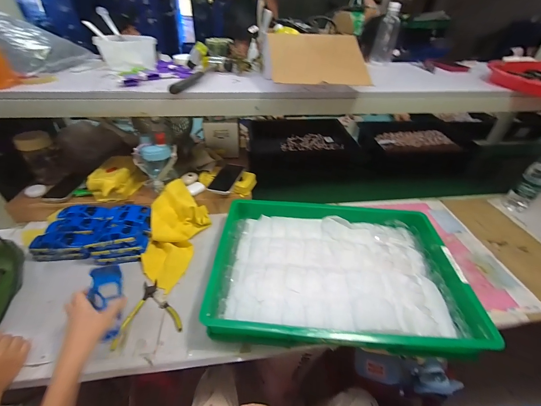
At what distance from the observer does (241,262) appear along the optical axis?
0.61 meters

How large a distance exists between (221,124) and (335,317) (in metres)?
0.71

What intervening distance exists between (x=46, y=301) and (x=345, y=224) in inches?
29.57

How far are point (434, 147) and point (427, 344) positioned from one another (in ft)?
3.17

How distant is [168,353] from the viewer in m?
0.49

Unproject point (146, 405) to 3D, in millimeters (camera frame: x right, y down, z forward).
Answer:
(-536, 871, 1071)

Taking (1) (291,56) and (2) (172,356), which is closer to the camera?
(2) (172,356)

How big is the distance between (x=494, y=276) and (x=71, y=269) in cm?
110.0

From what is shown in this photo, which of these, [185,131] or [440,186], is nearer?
[185,131]

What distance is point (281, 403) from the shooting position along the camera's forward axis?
3.323 ft

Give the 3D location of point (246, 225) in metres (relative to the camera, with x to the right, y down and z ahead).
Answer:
(-0.069, 0.066, 0.721)

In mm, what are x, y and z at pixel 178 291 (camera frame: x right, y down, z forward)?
(-217, 210, 588)

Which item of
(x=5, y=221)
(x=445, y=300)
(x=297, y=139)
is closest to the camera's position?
(x=445, y=300)

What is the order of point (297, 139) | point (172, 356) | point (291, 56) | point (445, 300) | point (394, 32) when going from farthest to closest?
point (297, 139), point (394, 32), point (291, 56), point (445, 300), point (172, 356)

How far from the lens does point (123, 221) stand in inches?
25.73

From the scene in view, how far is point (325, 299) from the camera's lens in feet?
1.73

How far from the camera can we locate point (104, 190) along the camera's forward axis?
708mm

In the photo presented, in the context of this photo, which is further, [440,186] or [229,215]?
[440,186]

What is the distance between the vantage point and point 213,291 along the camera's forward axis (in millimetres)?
512

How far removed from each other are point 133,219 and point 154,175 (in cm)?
17.3

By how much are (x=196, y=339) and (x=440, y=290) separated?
55.9cm

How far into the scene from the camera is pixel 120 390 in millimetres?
764

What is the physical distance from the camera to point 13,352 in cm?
45.3
